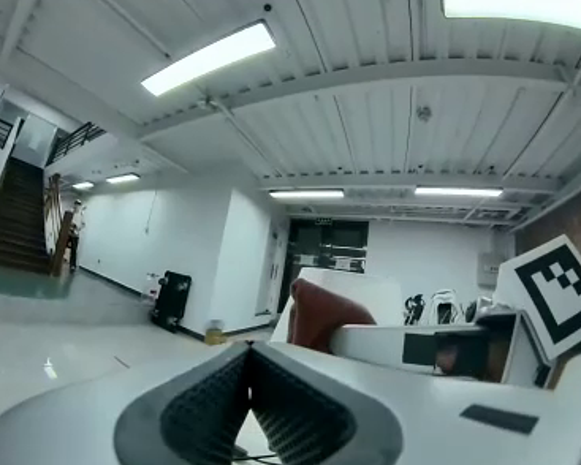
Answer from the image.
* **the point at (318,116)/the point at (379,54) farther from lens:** the point at (318,116)
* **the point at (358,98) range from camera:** 220 cm
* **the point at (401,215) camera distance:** 462 cm
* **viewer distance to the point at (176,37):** 152 cm
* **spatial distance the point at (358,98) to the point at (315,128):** 69 cm
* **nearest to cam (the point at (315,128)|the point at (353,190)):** the point at (315,128)
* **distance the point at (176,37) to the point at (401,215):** 459 cm
